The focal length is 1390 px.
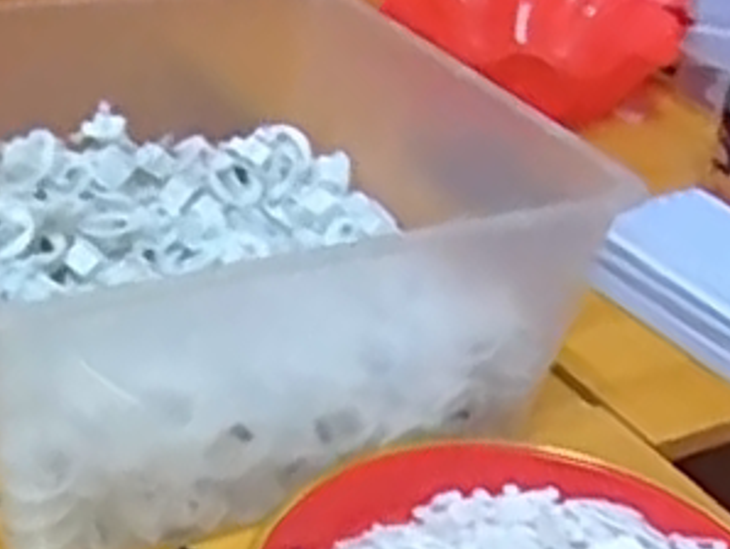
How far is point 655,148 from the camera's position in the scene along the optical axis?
0.999 metres

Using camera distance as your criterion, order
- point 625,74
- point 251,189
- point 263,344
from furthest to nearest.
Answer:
point 625,74, point 251,189, point 263,344

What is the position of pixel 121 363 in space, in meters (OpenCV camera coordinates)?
(-0.101, 0.037, 0.572)

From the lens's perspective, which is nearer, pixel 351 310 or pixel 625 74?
pixel 351 310

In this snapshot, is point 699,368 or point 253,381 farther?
point 699,368

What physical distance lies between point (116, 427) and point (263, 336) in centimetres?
7.1

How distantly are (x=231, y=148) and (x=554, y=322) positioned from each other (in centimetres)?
22.6

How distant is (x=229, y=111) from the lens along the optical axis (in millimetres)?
970

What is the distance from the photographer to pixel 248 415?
1.955 ft

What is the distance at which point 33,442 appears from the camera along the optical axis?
510 mm

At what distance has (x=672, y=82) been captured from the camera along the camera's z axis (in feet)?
3.472

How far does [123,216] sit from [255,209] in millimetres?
77

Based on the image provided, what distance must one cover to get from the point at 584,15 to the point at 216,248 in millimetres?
503

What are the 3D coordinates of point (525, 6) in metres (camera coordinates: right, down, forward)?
(0.128, -0.213, 1.098)

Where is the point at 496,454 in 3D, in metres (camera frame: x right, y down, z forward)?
(0.057, 0.078, 0.603)

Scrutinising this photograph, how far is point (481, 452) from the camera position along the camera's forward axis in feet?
1.975

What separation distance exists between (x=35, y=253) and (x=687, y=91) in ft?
1.899

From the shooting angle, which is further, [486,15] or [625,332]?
[486,15]

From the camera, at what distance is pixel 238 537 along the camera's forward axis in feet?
1.870

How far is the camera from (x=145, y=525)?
560 mm

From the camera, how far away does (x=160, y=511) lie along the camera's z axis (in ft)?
1.828

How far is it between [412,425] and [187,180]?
203 mm

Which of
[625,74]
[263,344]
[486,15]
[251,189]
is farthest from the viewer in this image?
[486,15]
